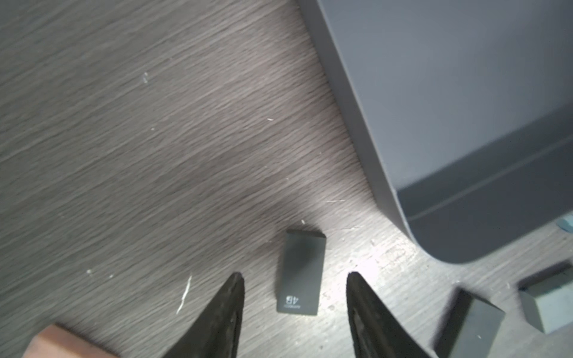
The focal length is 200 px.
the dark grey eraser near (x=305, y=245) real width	2.4 centimetres
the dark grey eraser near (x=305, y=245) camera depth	11.9 centimetres
